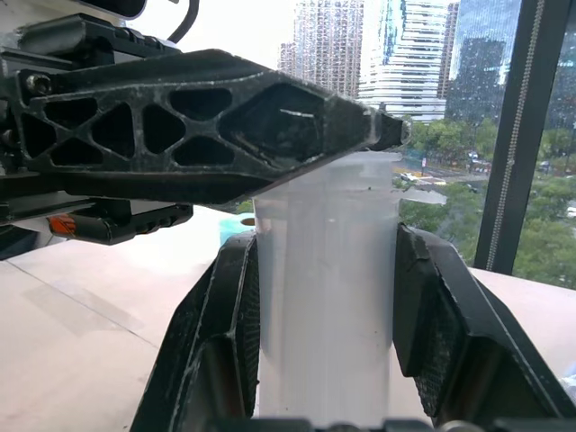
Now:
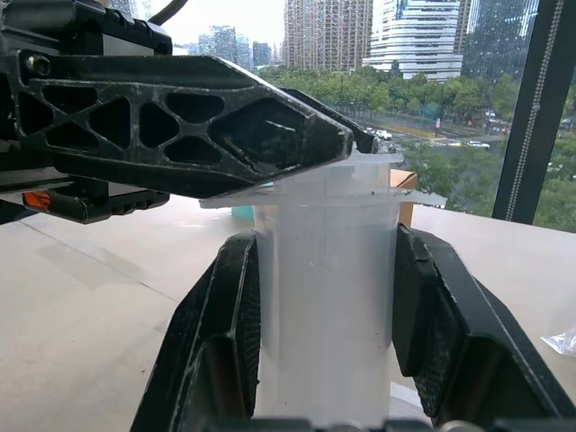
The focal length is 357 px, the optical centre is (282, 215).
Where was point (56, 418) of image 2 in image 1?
out of view
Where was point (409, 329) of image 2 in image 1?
on the gripper
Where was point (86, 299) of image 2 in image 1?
[72, 347]
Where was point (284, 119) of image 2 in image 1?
moved
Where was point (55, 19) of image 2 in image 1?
moved
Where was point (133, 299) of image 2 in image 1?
[119, 347]
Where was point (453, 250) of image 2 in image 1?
on the gripper
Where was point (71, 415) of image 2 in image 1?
out of view
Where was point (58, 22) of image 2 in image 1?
moved
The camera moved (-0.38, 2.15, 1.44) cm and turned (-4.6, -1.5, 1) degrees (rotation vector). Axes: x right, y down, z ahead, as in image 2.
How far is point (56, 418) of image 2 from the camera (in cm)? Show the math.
Same point in image 1: out of view, so can't triangulate
Depth by eye ≈ 21.6 cm
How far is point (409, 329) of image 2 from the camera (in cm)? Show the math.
Same point in image 1: it moves with the camera, so can't triangulate
Depth by eye ≈ 7.4 cm
